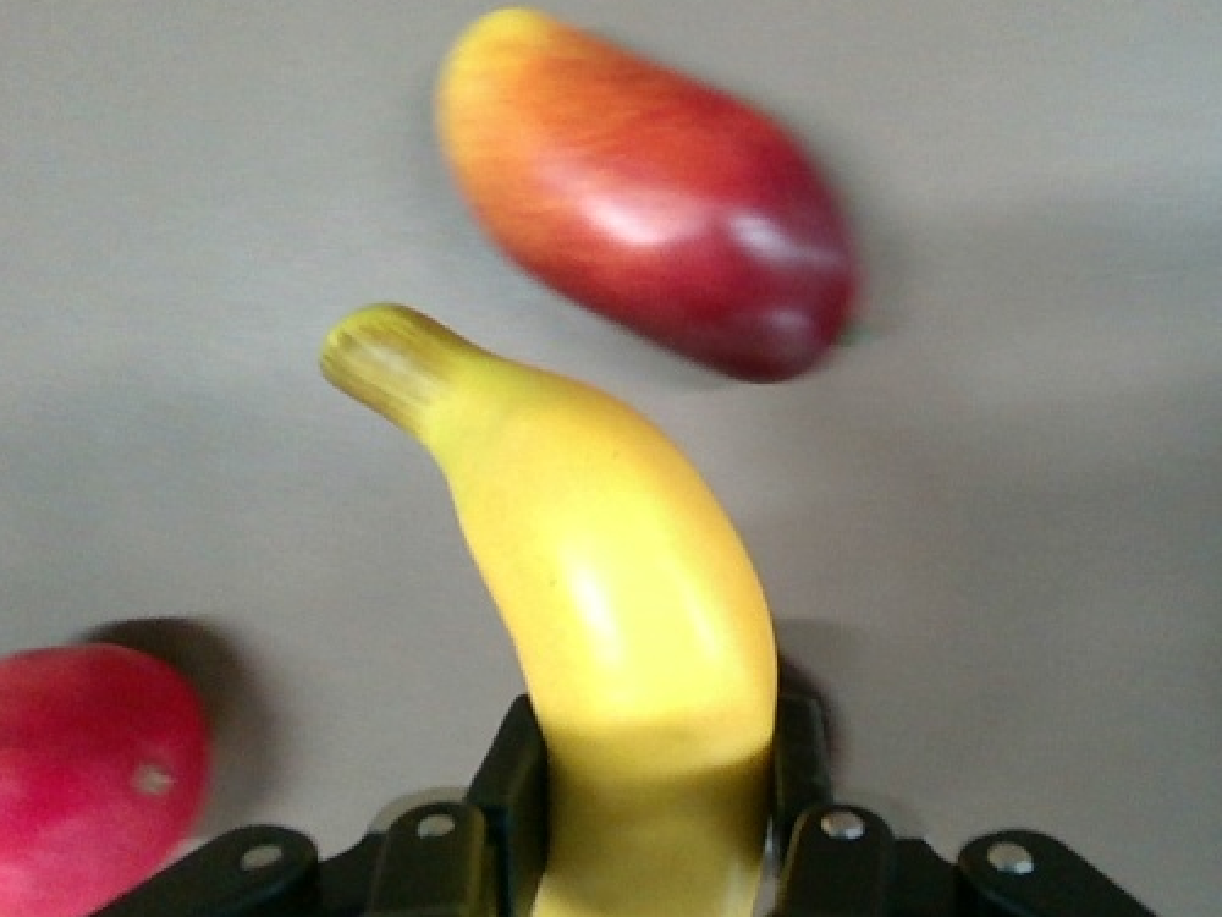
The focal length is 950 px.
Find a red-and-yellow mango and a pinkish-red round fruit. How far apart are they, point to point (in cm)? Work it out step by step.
Red-and-yellow mango: pixel (641, 194), depth ≈ 21.6 cm
Pinkish-red round fruit: pixel (54, 781), depth ≈ 24.2 cm
Difference across the image ≈ 21.1 cm
Depth difference = 24.2 - 21.6 = 2.6 cm
Total distance = √(difference across the image² + depth difference²) = √(21.1² + 2.6²) = 21.3 cm
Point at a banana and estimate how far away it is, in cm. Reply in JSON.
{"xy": [592, 561], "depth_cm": 13.7}
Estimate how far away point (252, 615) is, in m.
0.297
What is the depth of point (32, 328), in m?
0.287
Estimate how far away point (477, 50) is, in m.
0.229
